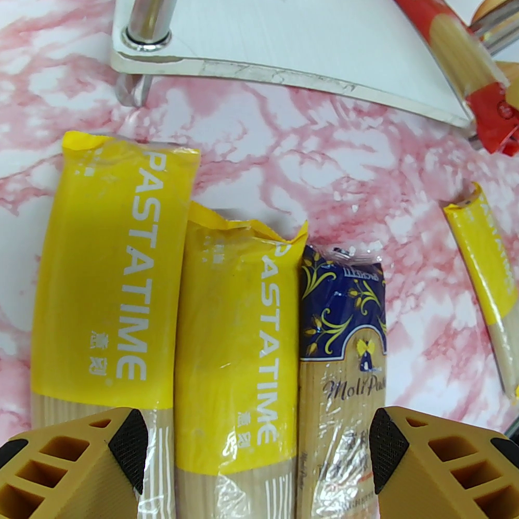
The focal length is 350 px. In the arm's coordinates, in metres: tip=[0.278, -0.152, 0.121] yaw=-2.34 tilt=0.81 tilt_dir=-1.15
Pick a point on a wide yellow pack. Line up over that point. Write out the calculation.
Wide yellow pack: pixel (237, 338)
Where the gripper would land: (172, 383)
Offset right in the picture ≈ 0.034 m
Offset up in the picture ≈ 0.026 m
Picture right, in the arm's axes = (cos(yaw), sin(yaw)) = (cos(-2.34), sin(-2.34)) = (-0.696, -0.718)
Picture up, in the arm's axes = (-sin(yaw), cos(yaw)) = (0.718, -0.696)
Move = offset right · picture right + offset up · picture up = 0.034 · (-0.696, -0.718) + 0.026 · (0.718, -0.696) = (-0.005, -0.043) m
Goal = tip + move = (0.278, -0.152) + (-0.005, -0.043) = (0.273, -0.195) m
Distance to move = √((-0.005)² + (-0.043)²) = 0.043 m
Lined up to begin with (within 0.02 m)? 0.043 ≥ 0.02, so no
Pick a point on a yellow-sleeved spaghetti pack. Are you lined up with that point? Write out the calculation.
Yellow-sleeved spaghetti pack: pixel (470, 218)
Where the gripper would land: (172, 383)
Offset right in the picture ≈ 0.306 m
Offset up in the picture ≈ 0.144 m
Picture right, in the arm's axes = (cos(yaw), sin(yaw)) = (cos(-2.34), sin(-2.34)) = (-0.696, -0.718)
Picture up, in the arm's axes = (-sin(yaw), cos(yaw)) = (0.718, -0.696)
Move = offset right · picture right + offset up · picture up = 0.306 · (-0.696, -0.718) + 0.144 · (0.718, -0.696) = (-0.110, -0.320) m
Goal = tip + move = (0.278, -0.152) + (-0.110, -0.320) = (0.168, -0.472) m
Distance to move = √((-0.110)² + (-0.320)²) = 0.338 m
Lined up (within 0.02 m)? 0.338 ≥ 0.02, so no
